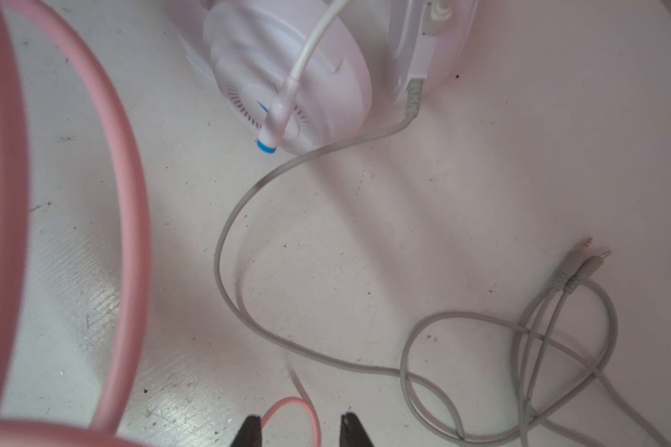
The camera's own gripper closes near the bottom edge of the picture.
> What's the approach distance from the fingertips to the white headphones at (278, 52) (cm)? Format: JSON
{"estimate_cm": 9.6}
